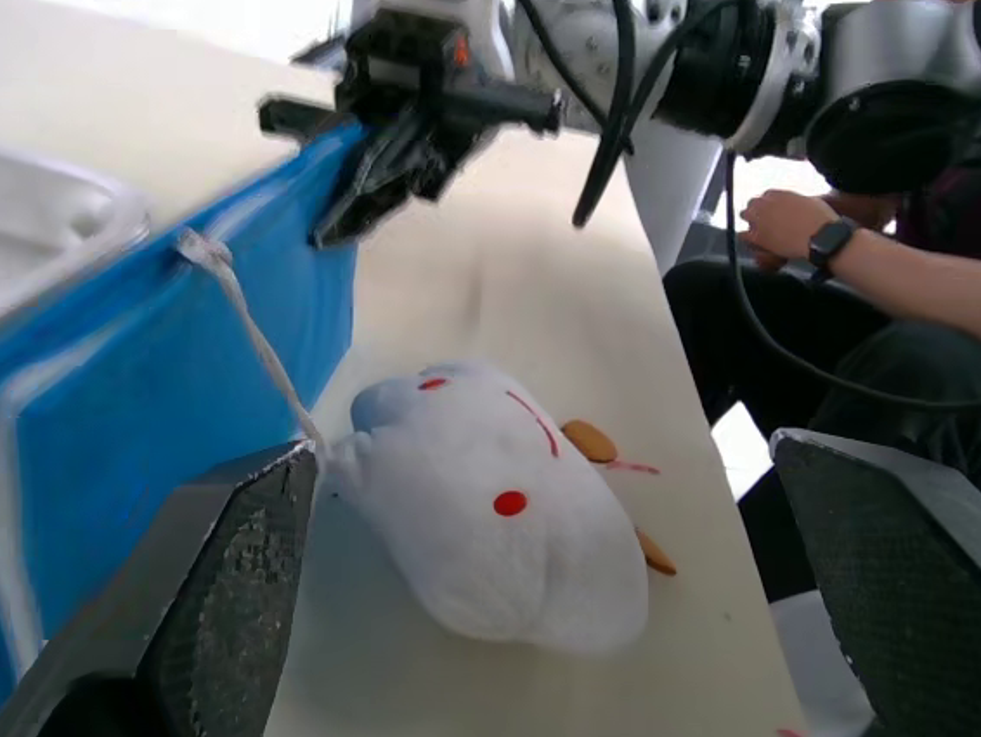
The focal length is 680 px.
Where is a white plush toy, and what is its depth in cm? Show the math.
Pixel: (510, 538)
Endpoints: (355, 429), (647, 604)
Apparent size = sqrt((647 - 355)^2 + (604 - 429)^2) = 340 px
True size: about 9.0 cm
Depth = focal length * true size / apparent size = 680 * 9.0 / 340 = 18.0 cm
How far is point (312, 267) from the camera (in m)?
0.218
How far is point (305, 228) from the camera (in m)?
0.201
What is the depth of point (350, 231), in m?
0.226
